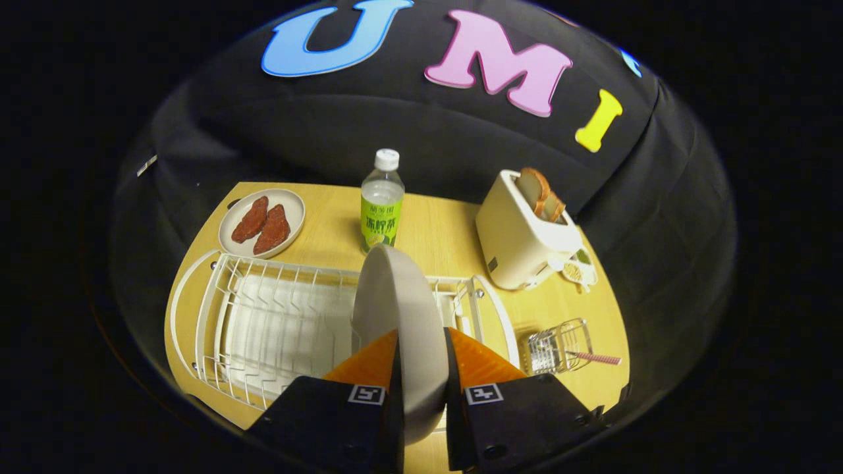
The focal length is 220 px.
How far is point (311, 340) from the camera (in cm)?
24.4
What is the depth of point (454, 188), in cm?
60.9
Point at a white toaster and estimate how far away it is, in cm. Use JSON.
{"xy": [520, 239], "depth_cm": 31.5}
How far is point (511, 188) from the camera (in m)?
0.35
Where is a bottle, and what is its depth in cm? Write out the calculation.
Location: (381, 205)
Opposite edges: (360, 200), (403, 200)
Apparent span = 403 - 360 = 43 px
True span ~ 5.8 cm
Depth = focal length * true span / apparent span = 220 * 5.8 / 43 = 29.7 cm
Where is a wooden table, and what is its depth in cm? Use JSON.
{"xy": [440, 237], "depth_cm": 45.0}
